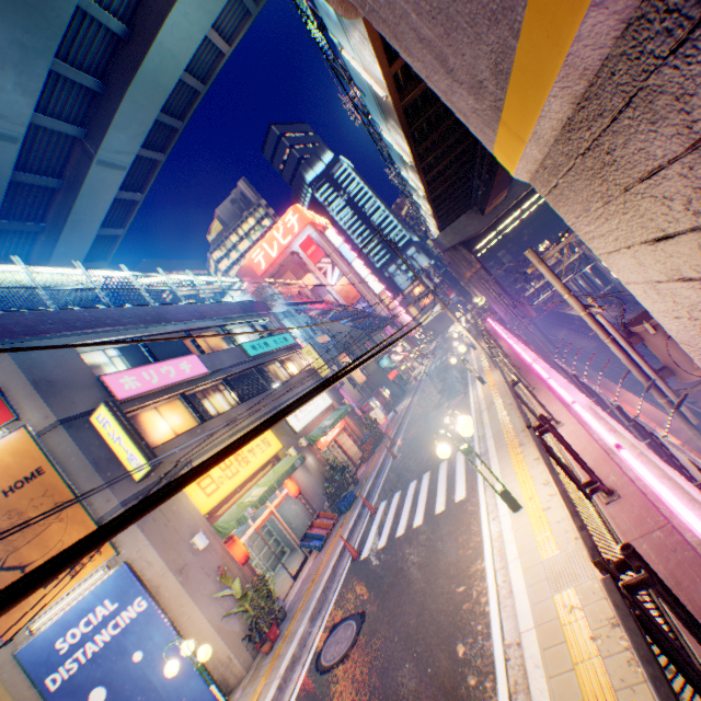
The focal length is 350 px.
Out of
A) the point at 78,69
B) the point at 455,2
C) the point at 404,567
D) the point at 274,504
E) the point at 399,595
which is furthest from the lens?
the point at 78,69

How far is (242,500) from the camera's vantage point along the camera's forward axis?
12.9m

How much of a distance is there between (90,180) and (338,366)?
70.9 feet

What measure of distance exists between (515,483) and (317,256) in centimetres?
5326

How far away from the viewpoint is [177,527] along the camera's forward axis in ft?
34.8

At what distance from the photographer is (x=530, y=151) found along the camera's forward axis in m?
2.98

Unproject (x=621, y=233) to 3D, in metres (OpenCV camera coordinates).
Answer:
(2.18, -0.94, 2.82)

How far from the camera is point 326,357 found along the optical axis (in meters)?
30.8

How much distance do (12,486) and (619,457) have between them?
1410cm

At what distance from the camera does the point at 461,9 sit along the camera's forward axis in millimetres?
2273

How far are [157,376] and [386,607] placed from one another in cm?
1114

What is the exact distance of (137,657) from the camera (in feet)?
28.8

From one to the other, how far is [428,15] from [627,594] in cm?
421

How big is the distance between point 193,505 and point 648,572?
12176 millimetres

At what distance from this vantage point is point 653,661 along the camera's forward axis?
1664mm

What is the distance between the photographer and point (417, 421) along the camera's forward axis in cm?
2161

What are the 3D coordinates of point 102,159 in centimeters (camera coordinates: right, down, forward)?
(-1415, -1090, 1998)

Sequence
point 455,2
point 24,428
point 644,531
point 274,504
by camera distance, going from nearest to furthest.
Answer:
point 455,2 < point 644,531 < point 24,428 < point 274,504

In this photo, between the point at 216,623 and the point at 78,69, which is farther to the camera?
the point at 78,69

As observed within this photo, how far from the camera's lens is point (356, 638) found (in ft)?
25.6

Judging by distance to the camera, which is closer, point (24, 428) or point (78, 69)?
point (24, 428)

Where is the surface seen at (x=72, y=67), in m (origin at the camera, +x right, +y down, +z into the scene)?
(-13.50, -13.77, 17.05)
